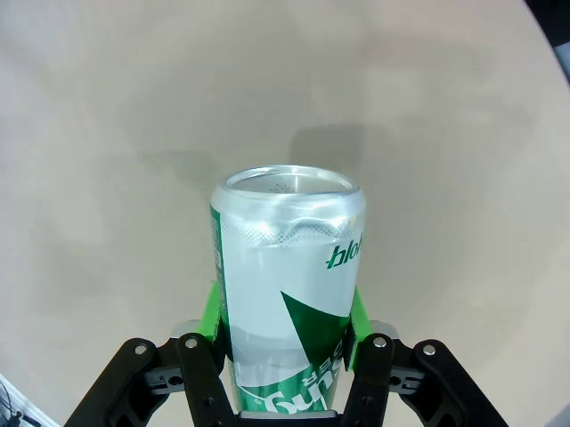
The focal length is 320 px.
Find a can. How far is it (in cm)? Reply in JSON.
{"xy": [288, 222], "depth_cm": 9.1}
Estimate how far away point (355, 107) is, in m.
0.166
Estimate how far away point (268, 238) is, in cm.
9.2
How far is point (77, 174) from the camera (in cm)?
17.0
